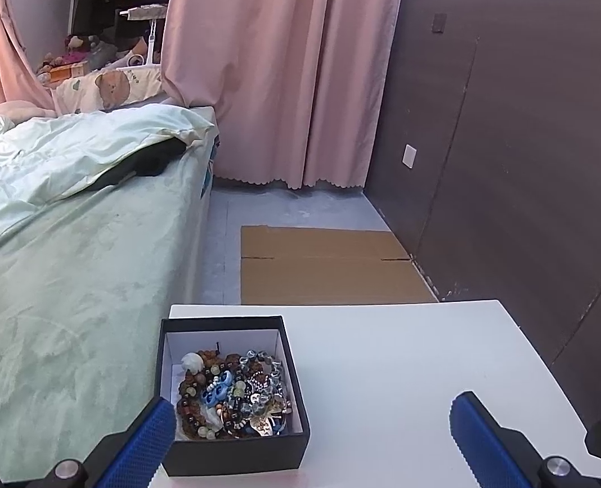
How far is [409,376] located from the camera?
32.4cm

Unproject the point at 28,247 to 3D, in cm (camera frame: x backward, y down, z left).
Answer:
(-44.5, -1.6, 45.1)

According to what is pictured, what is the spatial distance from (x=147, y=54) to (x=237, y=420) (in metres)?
1.863

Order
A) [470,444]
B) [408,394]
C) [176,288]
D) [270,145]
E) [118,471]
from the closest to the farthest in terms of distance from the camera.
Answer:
[118,471] < [470,444] < [408,394] < [176,288] < [270,145]

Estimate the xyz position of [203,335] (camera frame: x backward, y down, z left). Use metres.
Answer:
(-0.285, 0.077, 0.085)

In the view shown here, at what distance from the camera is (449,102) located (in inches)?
44.46

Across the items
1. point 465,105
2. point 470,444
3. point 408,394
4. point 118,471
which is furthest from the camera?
point 465,105

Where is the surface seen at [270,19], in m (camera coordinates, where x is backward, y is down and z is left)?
(-1.325, -1.029, 0.140)

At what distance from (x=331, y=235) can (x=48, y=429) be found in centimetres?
135.5

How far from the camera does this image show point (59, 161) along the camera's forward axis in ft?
1.983

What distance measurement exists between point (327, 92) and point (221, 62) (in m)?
0.518

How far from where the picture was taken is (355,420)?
0.904 ft

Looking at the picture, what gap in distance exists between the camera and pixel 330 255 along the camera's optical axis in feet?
4.470

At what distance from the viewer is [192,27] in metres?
1.243

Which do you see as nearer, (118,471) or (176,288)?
(118,471)

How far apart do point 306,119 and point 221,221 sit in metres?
0.633

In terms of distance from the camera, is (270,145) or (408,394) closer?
(408,394)

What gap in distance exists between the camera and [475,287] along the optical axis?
0.987 metres

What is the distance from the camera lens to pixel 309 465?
23.3 cm

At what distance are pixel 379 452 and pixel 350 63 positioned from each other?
165.2 centimetres

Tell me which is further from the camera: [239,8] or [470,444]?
[239,8]

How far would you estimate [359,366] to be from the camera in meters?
0.330

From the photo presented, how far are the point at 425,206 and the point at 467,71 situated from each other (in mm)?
566
